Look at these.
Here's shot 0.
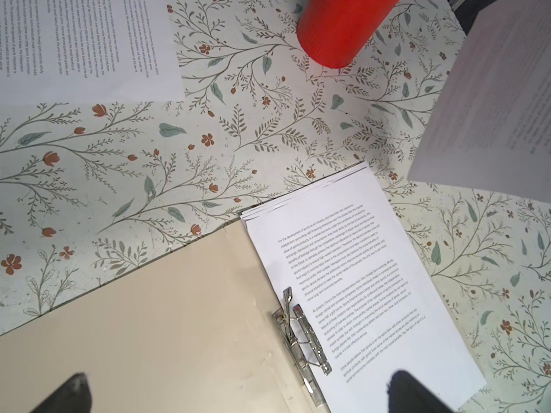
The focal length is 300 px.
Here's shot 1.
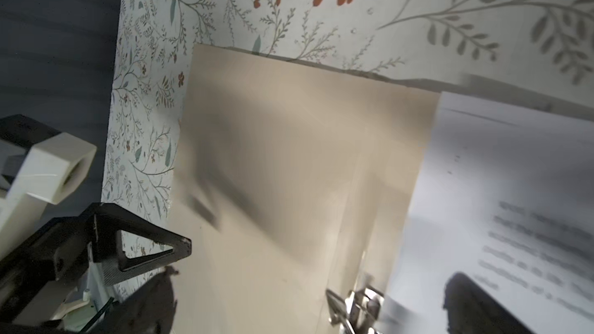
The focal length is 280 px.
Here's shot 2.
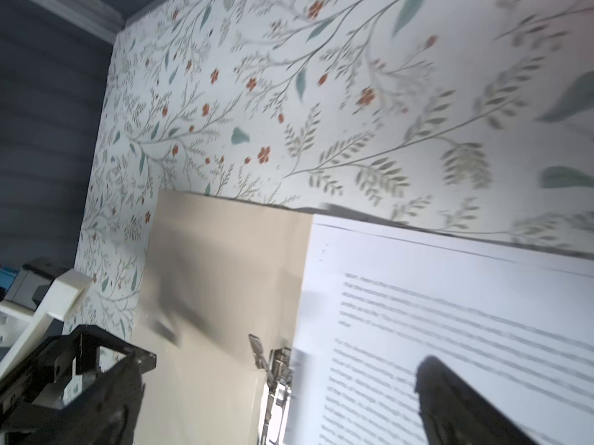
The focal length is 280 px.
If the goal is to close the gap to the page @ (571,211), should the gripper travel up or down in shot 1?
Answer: Up
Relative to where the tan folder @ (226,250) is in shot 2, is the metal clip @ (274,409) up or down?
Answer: Down
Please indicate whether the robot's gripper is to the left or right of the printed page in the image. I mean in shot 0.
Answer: Right
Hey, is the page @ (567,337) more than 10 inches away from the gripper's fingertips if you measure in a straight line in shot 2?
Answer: No
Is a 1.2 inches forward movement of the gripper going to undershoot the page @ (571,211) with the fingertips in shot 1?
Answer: No
